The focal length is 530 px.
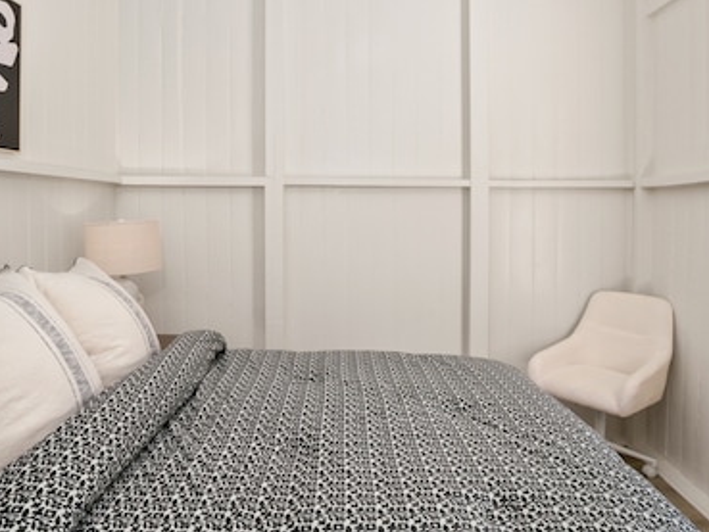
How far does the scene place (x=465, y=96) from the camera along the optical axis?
2.85 meters

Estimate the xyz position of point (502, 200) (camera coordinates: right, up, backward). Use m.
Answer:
(0.81, 0.36, -2.89)

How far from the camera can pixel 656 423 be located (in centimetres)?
273

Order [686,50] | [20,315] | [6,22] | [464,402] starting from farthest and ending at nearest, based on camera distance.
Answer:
[686,50], [6,22], [464,402], [20,315]

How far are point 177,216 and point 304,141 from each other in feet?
2.69

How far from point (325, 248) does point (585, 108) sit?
1609 mm

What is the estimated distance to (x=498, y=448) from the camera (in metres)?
1.33

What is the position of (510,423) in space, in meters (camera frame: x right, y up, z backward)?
(0.43, -0.43, -1.50)

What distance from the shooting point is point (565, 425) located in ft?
4.86

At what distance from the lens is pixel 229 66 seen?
287 cm

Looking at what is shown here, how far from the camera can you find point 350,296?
297cm

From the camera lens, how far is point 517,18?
9.22 ft

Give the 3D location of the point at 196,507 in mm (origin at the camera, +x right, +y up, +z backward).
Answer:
(-301, -461, -1049)

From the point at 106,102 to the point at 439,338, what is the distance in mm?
2195

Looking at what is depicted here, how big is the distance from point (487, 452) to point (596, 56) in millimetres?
2396

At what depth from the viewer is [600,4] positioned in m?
2.79

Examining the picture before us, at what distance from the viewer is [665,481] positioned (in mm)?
2608

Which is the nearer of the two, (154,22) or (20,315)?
(20,315)

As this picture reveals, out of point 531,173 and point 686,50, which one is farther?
point 531,173

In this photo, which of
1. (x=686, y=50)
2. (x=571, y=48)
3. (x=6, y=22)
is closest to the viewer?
(x=6, y=22)

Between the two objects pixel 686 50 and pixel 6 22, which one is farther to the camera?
pixel 686 50

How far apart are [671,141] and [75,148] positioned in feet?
9.41

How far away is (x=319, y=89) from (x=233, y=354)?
1.52 metres
